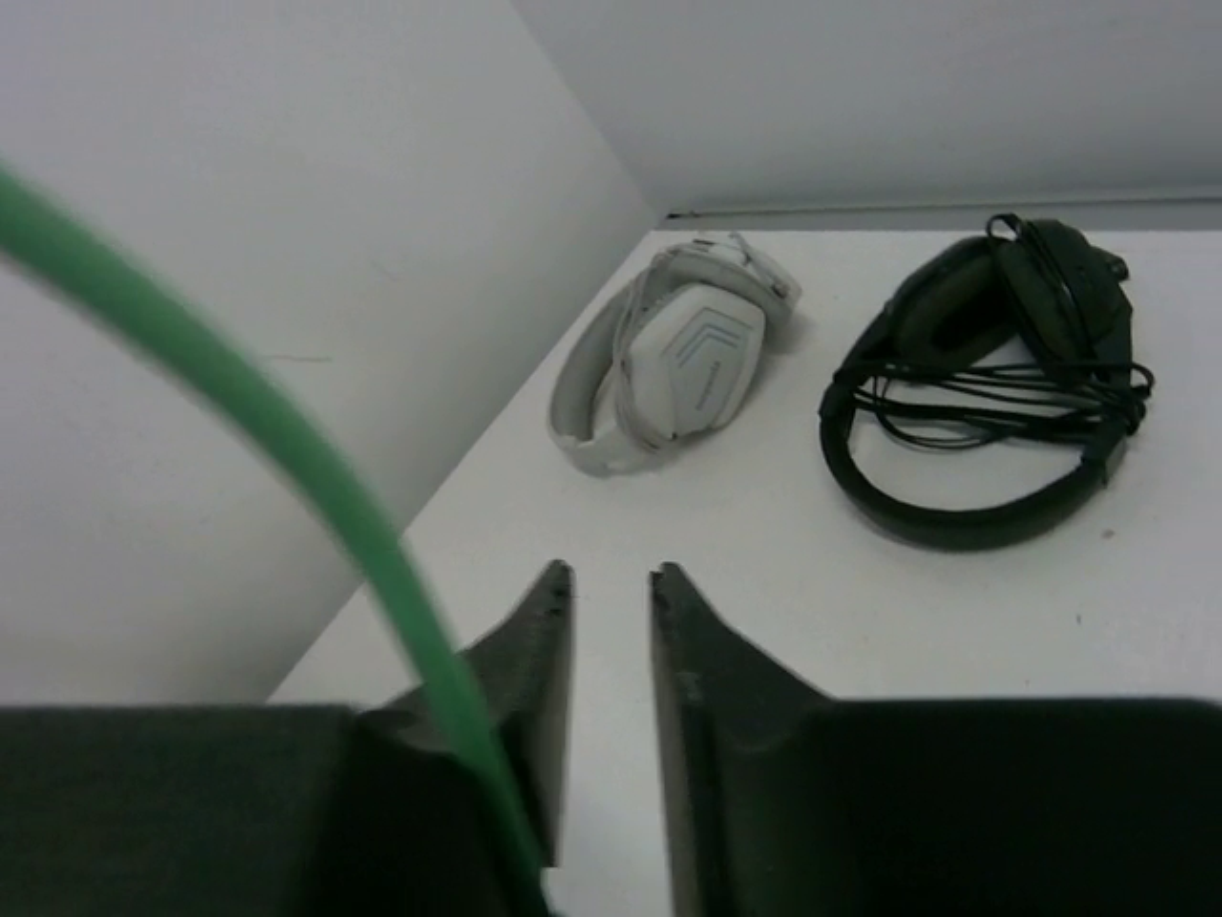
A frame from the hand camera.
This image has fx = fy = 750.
the black headphones width, estimated	15.5 centimetres.
